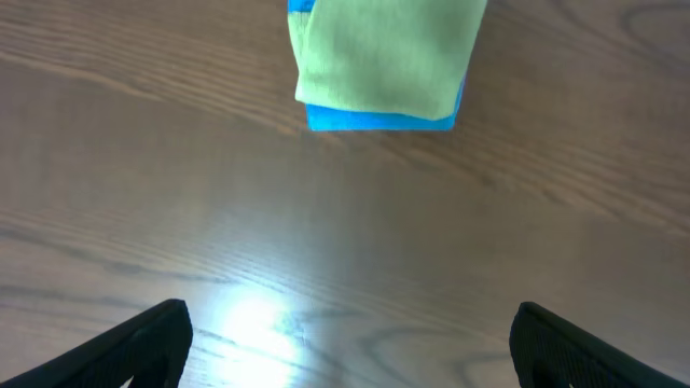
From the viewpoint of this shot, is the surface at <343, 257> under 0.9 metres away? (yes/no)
yes
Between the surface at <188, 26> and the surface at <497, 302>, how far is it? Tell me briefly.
About 0.492 metres, straight-line.
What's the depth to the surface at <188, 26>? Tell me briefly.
Close to 0.407 metres.
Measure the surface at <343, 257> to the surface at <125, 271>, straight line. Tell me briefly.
Around 0.250 metres, point to point.
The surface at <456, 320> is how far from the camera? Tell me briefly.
I'd estimate 0.416 metres.
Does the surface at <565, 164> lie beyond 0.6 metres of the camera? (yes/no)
no
